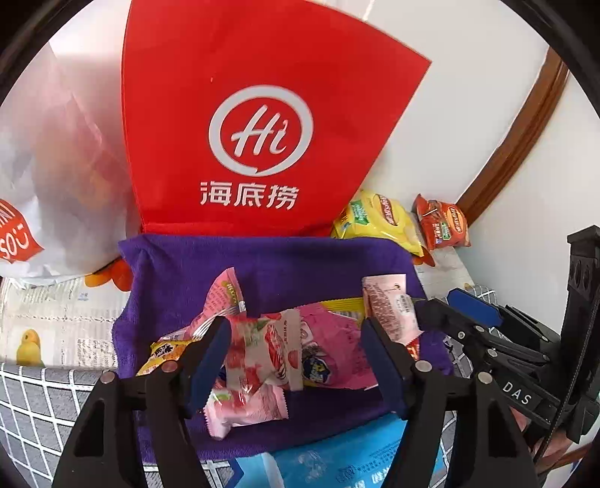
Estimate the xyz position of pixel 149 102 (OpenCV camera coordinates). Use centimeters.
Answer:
(-10.2, -11.1, 10.8)

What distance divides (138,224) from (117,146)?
0.318 ft

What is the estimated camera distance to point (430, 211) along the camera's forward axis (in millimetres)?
425

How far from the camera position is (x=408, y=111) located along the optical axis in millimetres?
270

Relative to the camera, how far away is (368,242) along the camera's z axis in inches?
12.14

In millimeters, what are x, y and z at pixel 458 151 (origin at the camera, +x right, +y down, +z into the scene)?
(343, -231, 354)

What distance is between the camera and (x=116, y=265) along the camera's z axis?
0.212 metres

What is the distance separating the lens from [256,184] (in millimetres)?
203

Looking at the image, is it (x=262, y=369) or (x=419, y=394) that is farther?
(x=262, y=369)

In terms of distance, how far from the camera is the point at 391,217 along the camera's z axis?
1.171 feet

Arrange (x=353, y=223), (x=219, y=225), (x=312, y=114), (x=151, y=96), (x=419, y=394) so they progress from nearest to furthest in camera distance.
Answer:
(x=419, y=394)
(x=151, y=96)
(x=312, y=114)
(x=219, y=225)
(x=353, y=223)

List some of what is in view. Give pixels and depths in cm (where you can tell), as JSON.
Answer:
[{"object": "strawberry-printed candy wrapper", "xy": [264, 351], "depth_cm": 15.2}, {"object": "blue plastic pack", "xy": [337, 461]}, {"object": "yellow peanut packet", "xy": [165, 351], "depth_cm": 12.3}, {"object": "magenta packet", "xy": [333, 349], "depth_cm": 17.0}]

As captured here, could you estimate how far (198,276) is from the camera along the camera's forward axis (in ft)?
0.761

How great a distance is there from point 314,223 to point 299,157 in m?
0.090

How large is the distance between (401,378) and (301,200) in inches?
7.67

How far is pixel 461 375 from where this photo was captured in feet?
0.810

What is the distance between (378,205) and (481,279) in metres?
0.419

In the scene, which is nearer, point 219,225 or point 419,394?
point 419,394
